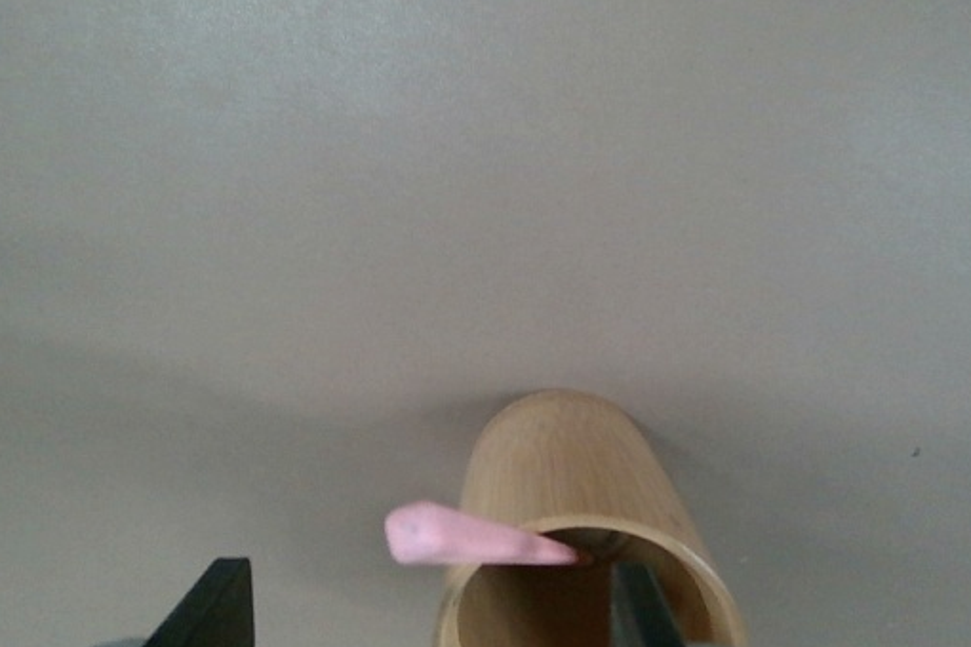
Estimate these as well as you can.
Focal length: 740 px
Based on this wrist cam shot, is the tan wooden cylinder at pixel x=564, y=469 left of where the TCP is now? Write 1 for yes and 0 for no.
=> 0
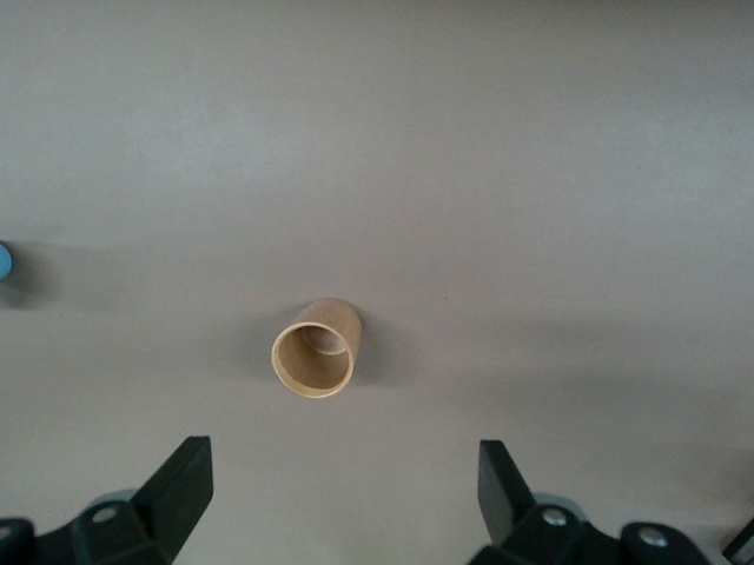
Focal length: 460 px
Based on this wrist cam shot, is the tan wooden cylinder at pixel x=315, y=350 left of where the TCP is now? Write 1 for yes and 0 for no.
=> 1
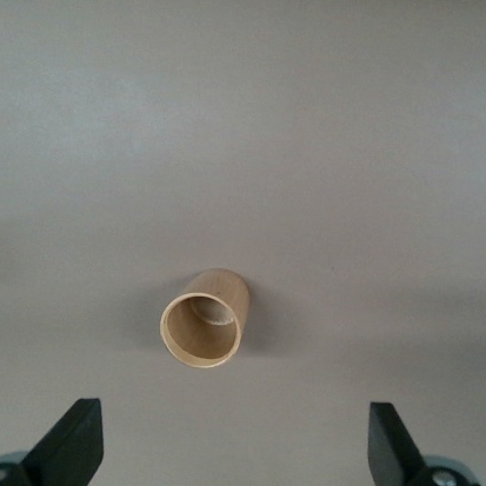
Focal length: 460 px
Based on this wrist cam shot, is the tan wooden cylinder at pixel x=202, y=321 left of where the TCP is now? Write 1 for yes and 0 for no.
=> 1
